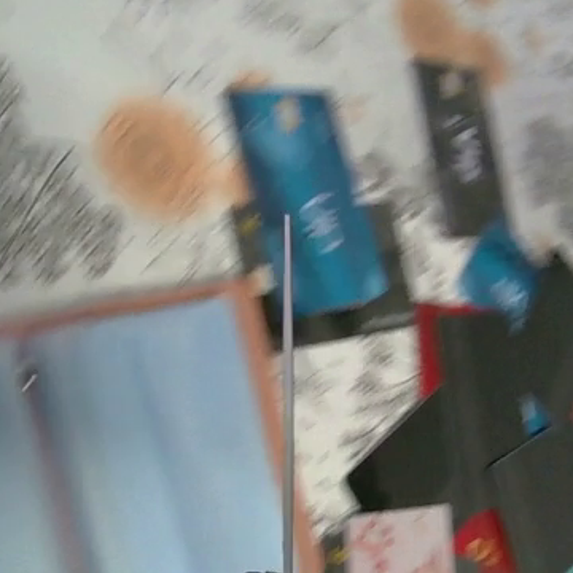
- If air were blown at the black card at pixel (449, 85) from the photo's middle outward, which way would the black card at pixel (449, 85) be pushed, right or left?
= right
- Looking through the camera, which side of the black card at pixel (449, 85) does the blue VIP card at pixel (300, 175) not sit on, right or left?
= right
